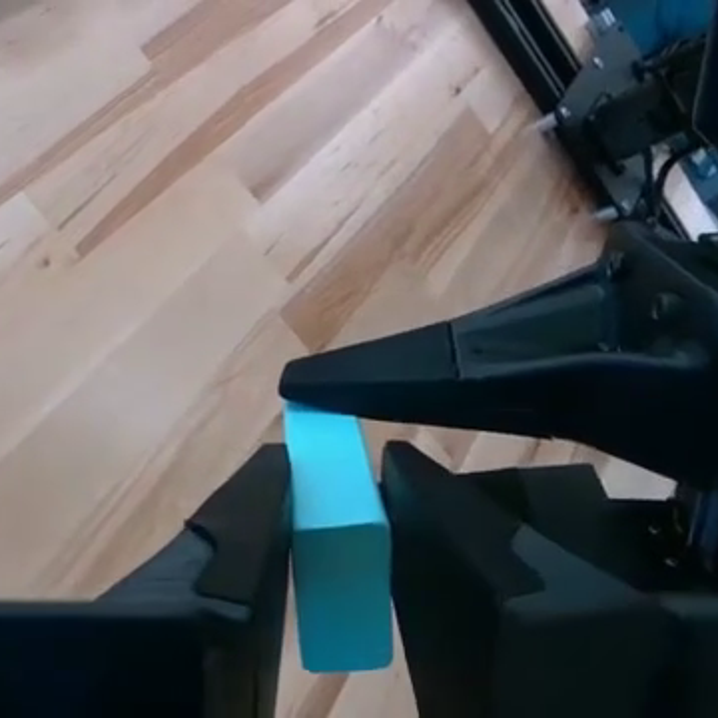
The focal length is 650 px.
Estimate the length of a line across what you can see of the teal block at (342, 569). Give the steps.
True span ≈ 4.4 cm
Edges: (333, 415), (348, 671)
Span in pixels = √((348 - 333)² + (671 - 415)²) = 256 px
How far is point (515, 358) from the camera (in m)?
0.125
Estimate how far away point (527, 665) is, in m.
0.061
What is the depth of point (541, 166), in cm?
56.1
